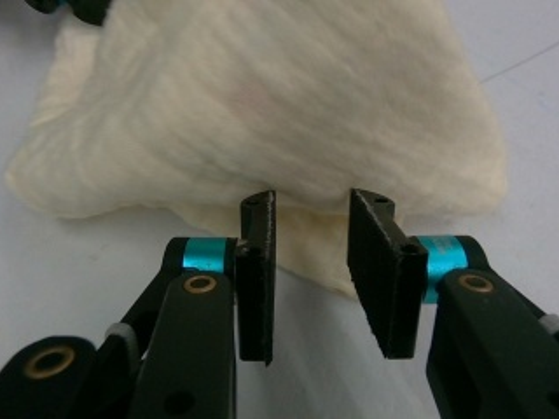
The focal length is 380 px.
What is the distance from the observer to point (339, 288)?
11.7 cm

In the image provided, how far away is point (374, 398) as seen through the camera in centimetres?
10.2

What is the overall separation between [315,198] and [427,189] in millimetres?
32

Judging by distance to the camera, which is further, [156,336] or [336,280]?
[336,280]

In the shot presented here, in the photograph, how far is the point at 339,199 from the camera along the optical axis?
10.5 centimetres

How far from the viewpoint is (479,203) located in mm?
115

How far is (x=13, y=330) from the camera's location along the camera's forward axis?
0.113 meters

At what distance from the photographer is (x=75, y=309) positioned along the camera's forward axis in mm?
115

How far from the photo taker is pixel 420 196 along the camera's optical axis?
0.107 m

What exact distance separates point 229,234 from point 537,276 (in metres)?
0.095

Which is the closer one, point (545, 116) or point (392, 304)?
point (392, 304)

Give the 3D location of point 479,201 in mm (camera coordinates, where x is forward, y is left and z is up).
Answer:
(115, -60, 2)

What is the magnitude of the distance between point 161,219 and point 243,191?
0.040 m

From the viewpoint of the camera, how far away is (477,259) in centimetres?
7.6

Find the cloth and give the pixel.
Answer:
(280, 96)

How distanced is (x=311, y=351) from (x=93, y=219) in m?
0.086

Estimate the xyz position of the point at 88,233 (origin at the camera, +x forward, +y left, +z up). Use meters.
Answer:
(0.129, 0.065, -0.008)

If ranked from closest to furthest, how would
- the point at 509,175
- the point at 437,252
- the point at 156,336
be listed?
the point at 156,336, the point at 437,252, the point at 509,175
